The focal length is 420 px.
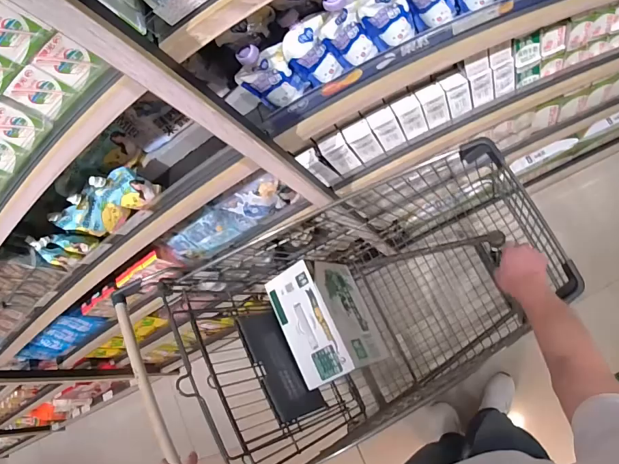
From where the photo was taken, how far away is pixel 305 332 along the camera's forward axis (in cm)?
93.5

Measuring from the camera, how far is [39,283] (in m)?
0.810

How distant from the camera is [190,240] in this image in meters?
0.987

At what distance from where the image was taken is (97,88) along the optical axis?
0.489 meters

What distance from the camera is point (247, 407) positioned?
31.01 inches

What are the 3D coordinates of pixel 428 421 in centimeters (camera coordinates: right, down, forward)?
(37.2, 60.7, 121.8)

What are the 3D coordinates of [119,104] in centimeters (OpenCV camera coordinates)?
(-24.9, -16.7, 49.1)

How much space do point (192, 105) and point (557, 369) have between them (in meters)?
0.537

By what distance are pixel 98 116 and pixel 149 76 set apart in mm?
133

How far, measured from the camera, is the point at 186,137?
0.748 meters

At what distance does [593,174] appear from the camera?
1.288 metres

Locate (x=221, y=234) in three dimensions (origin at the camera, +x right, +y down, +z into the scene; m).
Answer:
(-0.209, 0.003, 0.990)

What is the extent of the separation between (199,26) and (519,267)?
0.597 m

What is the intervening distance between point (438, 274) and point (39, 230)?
946 millimetres

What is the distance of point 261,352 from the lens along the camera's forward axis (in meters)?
0.894

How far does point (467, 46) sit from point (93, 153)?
68.8 cm

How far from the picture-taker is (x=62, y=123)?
0.507 m

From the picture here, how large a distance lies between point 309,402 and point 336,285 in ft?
0.938
